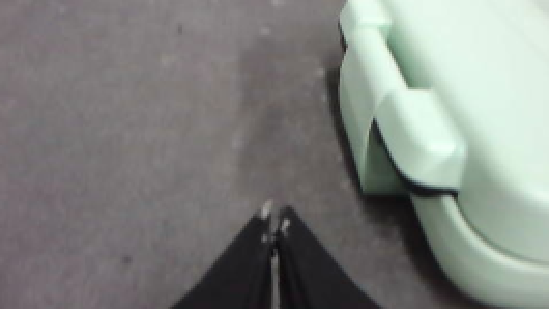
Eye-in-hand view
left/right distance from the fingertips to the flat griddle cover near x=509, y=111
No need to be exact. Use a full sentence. The left/right gap between the gripper fingers and the flat griddle cover near x=509, y=111 measures 10 centimetres to the right.
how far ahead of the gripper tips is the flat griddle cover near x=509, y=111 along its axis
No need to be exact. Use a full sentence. The along-axis distance from the fingertips to the flat griddle cover near x=509, y=111 works out to 11 centimetres.
